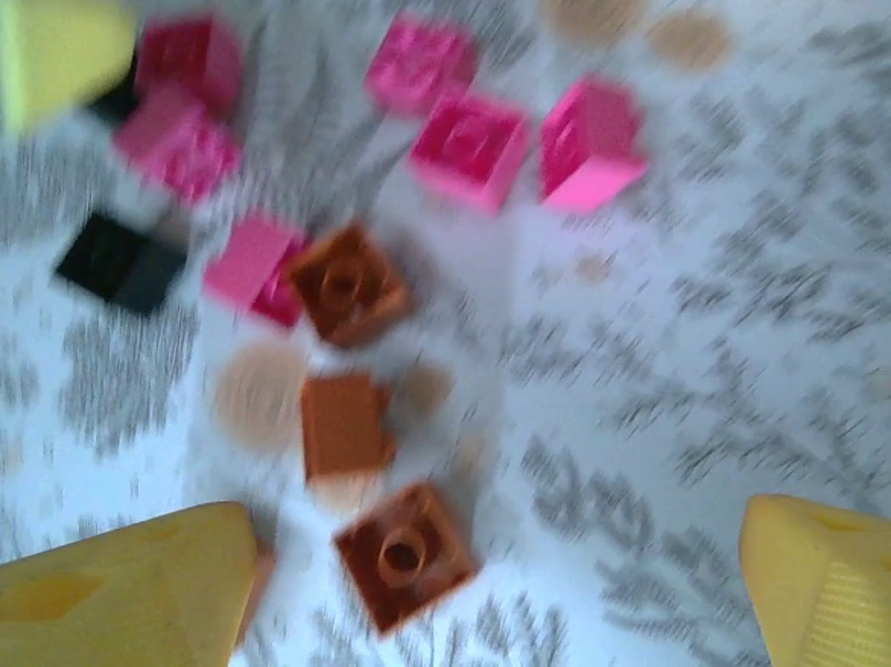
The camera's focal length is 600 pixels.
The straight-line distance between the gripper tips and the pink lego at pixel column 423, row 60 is 174 mm.
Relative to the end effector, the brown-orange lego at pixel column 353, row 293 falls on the left.
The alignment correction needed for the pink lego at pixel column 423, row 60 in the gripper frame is 24 mm to the left and 61 mm up.
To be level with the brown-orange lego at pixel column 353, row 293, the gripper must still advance 107 mm.
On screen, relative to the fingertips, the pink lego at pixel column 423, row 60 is higher.
